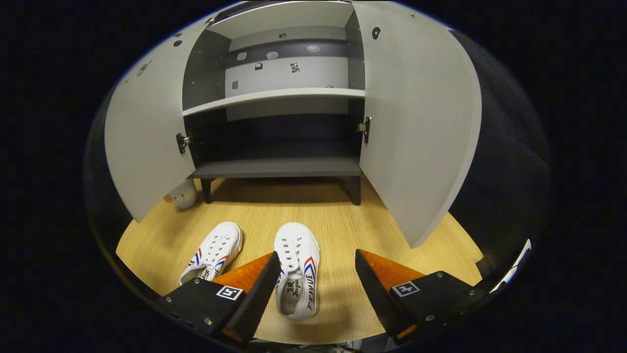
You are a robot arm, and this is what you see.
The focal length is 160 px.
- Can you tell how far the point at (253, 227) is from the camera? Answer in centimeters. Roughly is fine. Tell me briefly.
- From the viewpoint of this photo, the point at (253, 227) is 37 cm away.
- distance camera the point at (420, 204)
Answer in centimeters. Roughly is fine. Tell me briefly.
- The point at (420, 204) sits 15 cm from the camera.
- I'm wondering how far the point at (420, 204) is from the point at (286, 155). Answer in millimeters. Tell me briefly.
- Taking depth into account, the point at (286, 155) and the point at (420, 204) are 372 mm apart.
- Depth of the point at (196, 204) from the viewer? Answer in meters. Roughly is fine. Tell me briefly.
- Along the camera's viewing axis, the point at (196, 204) is 0.44 m out.
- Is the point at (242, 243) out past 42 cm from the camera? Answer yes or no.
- No
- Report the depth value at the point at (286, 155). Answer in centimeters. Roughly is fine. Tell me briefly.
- From where the picture was taken, the point at (286, 155) is about 44 cm away.
